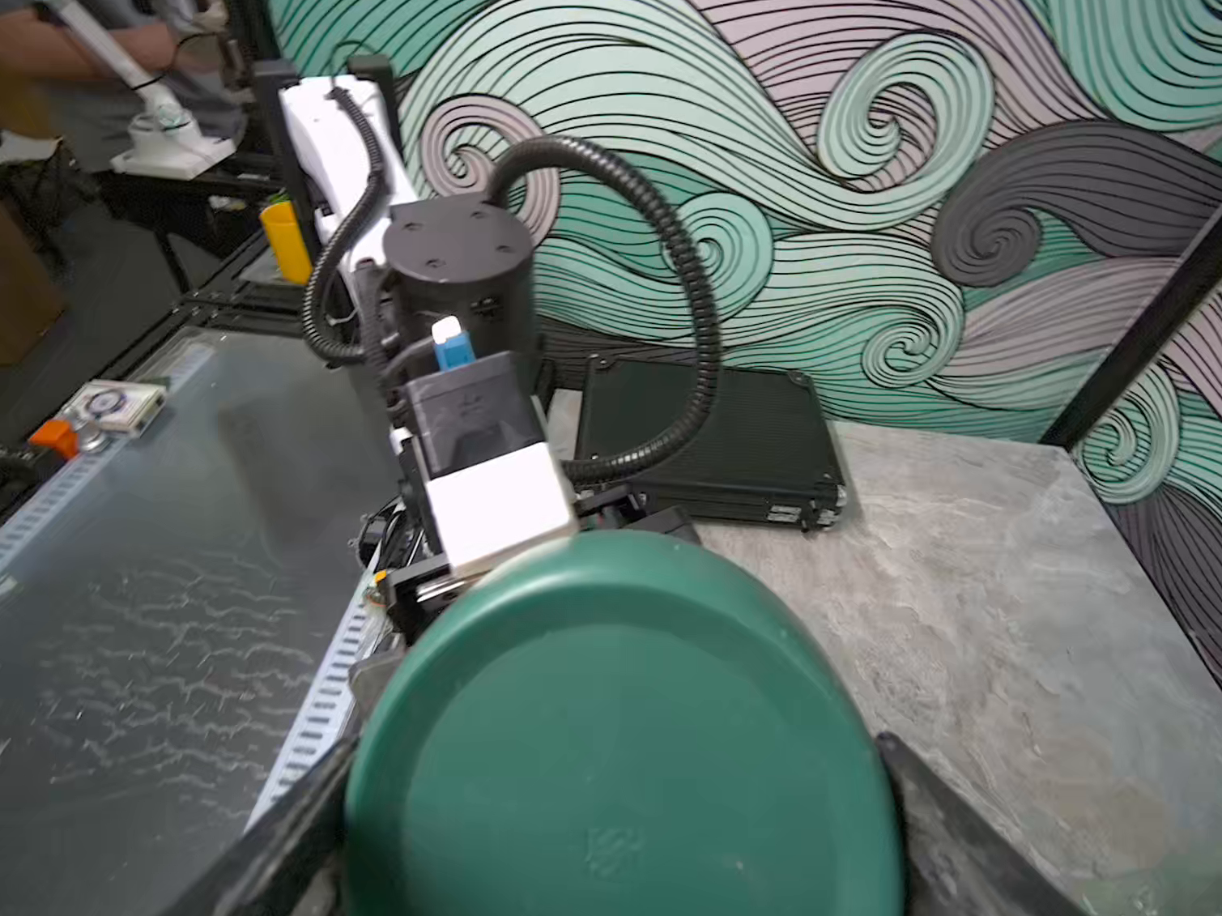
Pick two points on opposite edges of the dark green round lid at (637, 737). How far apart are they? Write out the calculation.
True size ~ 7.2 cm
Opposite edges: (364, 737), (869, 737)
Apparent size = 869 - 364 = 505 px
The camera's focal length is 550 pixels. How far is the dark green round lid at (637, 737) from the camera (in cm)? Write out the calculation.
Depth = focal length * true size / apparent size = 550 * 7.2 / 505 = 7.8 cm
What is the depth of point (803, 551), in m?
0.62
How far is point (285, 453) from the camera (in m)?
0.63
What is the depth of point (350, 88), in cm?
35.4
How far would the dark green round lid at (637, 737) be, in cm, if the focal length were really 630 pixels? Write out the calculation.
Depth = focal length * true size / apparent size = 630 * 7.2 / 505 = 9.0 cm
